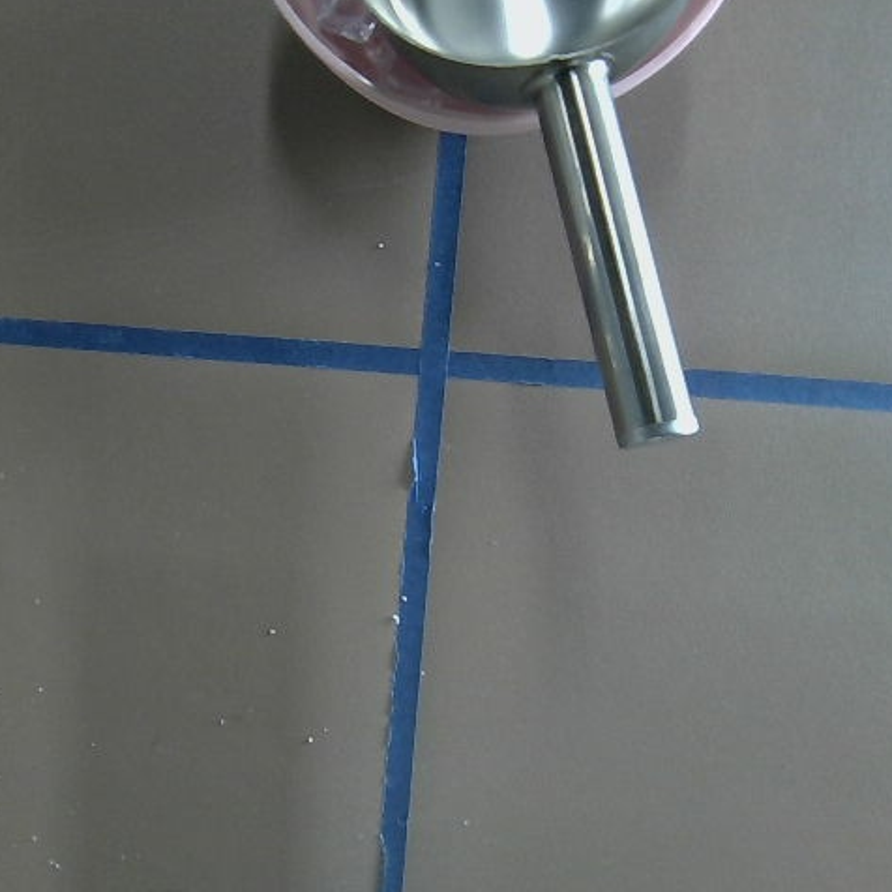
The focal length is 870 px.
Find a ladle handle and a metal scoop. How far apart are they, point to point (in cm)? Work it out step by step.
Ladle handle: pixel (591, 169), depth ≈ 21.2 cm
Metal scoop: pixel (550, 49), depth ≈ 22.5 cm
Difference in the image plane ≈ 3.6 cm
Depth difference = 22.5 - 21.2 = 1.3 cm
Distance = sqrt(difference in the image plane^2 + depth difference^2) = sqrt(3.6^2 + 1.3^2) = 3.8 cm
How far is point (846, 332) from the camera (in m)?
0.312
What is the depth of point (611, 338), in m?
0.208
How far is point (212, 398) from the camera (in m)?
0.322
